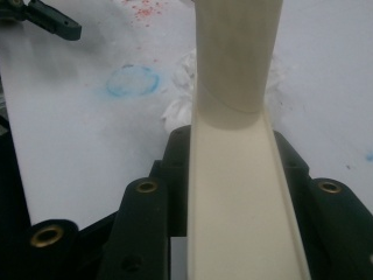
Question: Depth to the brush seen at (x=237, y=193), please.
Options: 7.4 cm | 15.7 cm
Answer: 7.4 cm

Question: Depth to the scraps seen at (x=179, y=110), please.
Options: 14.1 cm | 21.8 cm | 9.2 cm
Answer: 21.8 cm

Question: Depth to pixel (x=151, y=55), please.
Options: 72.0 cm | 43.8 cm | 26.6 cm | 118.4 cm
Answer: 26.6 cm

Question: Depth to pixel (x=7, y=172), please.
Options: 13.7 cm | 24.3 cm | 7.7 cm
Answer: 24.3 cm

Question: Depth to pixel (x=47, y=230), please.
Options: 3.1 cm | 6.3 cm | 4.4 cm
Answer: 6.3 cm

